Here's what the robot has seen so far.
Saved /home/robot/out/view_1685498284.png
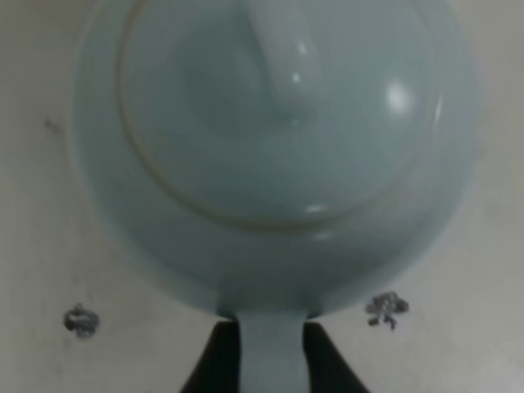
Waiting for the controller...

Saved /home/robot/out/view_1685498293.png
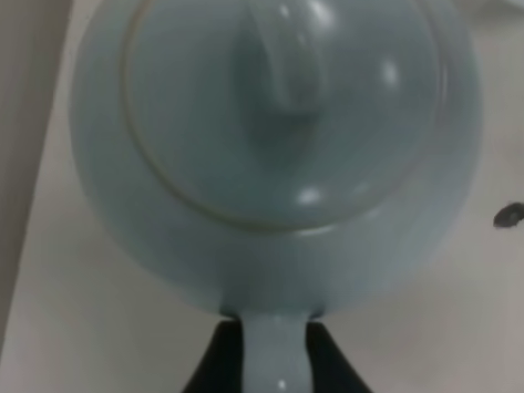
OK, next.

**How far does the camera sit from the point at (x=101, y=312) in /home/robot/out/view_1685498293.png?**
Around 28.5 centimetres

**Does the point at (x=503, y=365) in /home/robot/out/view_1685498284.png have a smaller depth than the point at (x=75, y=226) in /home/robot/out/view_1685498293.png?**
Yes

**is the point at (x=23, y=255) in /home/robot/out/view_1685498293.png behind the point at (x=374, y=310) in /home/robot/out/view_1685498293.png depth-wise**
Yes

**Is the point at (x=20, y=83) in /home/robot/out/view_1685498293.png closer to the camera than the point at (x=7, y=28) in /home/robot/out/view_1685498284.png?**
No

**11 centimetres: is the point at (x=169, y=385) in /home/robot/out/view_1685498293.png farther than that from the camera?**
Yes

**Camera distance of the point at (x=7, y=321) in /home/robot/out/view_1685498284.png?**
Around 22.7 centimetres

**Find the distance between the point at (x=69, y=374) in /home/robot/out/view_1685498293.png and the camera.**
Around 28.9 centimetres

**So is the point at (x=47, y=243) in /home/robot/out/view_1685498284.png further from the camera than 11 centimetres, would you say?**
Yes

